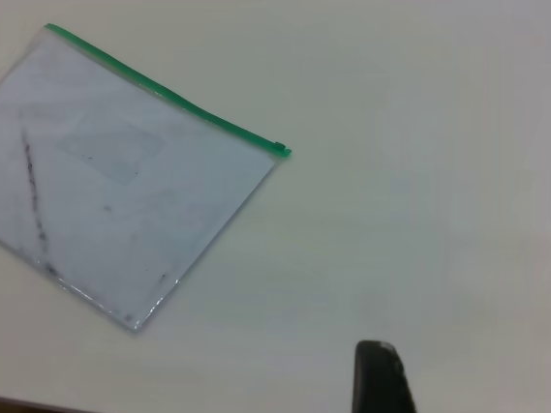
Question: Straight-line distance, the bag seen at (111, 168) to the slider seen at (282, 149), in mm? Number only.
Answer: 166

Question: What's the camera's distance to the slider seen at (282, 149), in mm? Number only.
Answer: 577

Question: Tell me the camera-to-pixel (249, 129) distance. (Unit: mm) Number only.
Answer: 590

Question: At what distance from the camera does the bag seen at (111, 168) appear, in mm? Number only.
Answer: 568

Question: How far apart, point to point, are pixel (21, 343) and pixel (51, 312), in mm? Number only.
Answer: 34

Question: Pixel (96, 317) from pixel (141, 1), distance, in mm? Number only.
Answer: 383

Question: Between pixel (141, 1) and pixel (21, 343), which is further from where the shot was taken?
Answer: pixel (141, 1)

